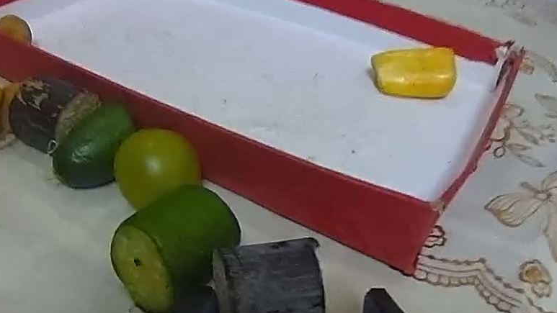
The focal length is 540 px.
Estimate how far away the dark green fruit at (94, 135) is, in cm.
23.0
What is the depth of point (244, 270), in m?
0.14
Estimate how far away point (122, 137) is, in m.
0.22
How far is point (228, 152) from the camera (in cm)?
21.4
